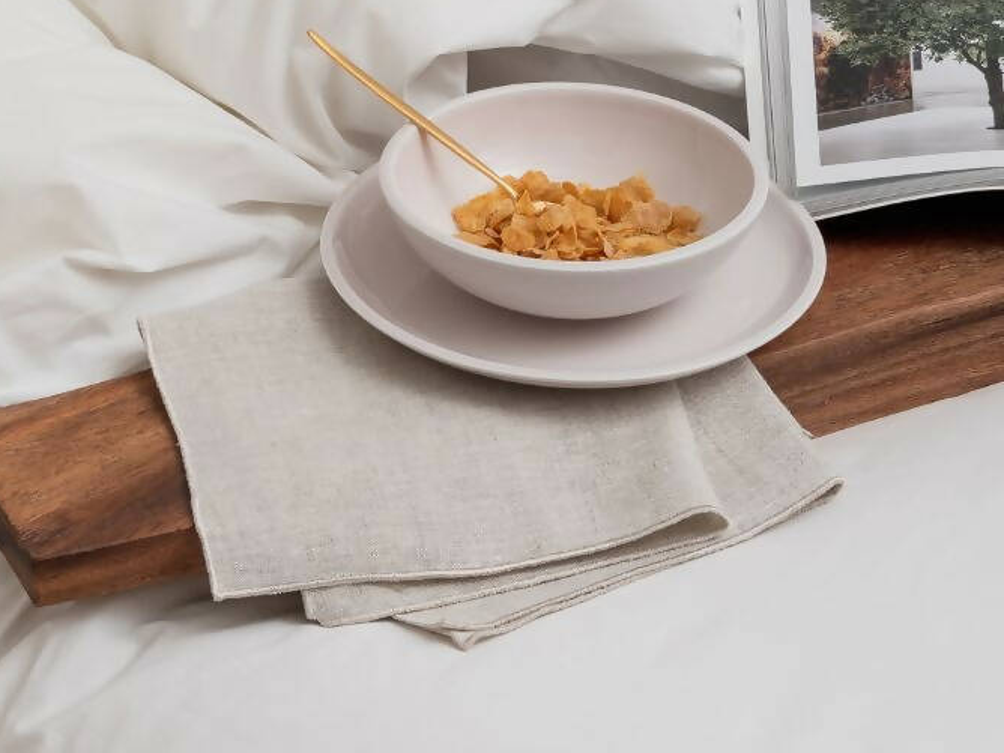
Camera-to-white ceramic bowl range? Answer in feet.
4.2 feet
Camera-to-gold spoon range? Answer in feet.
4.1 feet
In the real world, how long is the white ceramic plate? Answer in feet.
0.6 feet
